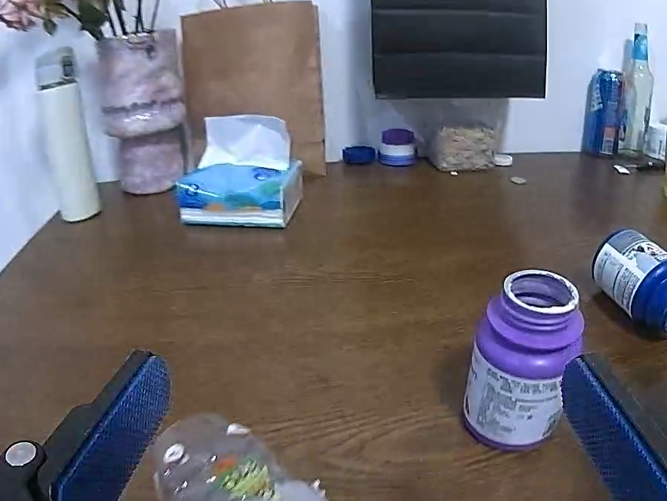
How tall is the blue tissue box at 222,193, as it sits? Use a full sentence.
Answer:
As it sits, the blue tissue box at 222,193 is 5.9 centimeters tall.
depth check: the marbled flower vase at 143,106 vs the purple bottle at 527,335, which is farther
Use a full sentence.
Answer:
Of the pair the marbled flower vase at 143,106 and the purple bottle at 527,335, the one farther out is the marbled flower vase.
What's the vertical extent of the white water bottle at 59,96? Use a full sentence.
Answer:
The white water bottle at 59,96 rises 21.5 centimeters from the table.
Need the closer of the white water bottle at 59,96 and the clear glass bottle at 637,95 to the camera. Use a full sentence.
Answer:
In this photo, of the white water bottle at 59,96 and the clear glass bottle at 637,95, the one closer to the camera is the white water bottle.
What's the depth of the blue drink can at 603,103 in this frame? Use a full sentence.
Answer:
The blue drink can at 603,103 lies at roughly 77.1 centimeters from the camera.
